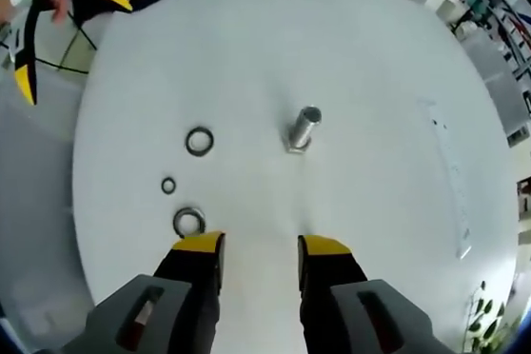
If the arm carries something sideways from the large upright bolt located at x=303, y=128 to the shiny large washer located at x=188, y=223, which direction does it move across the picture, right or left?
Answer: left
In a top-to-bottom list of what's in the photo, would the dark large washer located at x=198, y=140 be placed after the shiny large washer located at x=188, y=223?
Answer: no
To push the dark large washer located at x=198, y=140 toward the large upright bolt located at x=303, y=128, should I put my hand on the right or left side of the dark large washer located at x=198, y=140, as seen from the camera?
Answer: left
